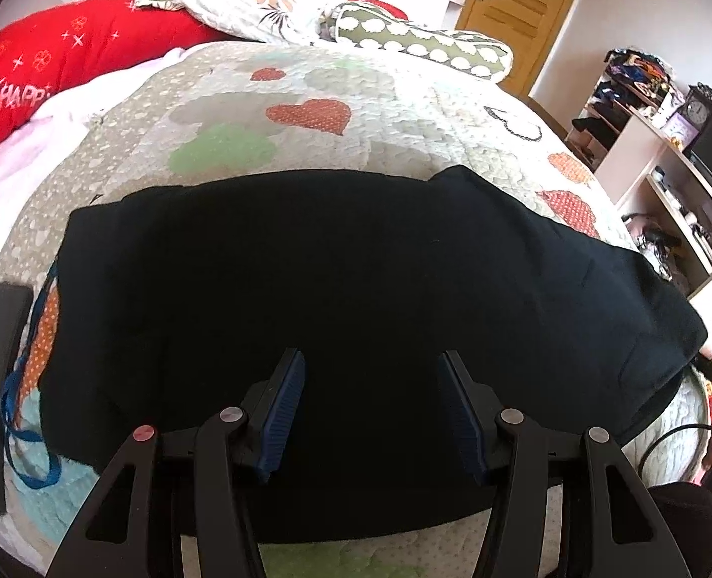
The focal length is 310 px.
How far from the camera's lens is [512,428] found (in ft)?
0.22

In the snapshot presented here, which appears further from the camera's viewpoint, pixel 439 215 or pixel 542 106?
pixel 542 106

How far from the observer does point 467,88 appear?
450mm

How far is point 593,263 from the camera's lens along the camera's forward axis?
20.7 cm

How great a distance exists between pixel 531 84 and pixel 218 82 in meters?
3.20

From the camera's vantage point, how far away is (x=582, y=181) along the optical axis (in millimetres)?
323

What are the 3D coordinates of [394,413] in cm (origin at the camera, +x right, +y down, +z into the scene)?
(1.6, 5.3, 12.4)

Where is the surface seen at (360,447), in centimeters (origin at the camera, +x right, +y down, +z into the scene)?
(0.1, 6.5, 11.5)

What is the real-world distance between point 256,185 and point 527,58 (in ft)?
10.60

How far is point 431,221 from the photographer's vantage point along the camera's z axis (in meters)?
0.18

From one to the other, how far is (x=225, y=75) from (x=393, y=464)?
45.5 cm

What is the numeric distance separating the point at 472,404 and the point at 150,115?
389 millimetres

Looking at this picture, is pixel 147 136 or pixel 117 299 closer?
pixel 117 299

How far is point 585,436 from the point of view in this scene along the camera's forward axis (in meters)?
0.06

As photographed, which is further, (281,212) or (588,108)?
(588,108)

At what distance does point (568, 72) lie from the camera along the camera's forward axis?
171.2 centimetres

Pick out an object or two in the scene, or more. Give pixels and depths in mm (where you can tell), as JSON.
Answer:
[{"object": "blue lanyard", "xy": [52, 470]}, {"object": "wooden door", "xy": [518, 6]}, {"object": "quilted bed", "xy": [323, 81], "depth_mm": 336}]

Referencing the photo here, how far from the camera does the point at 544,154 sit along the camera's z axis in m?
0.34
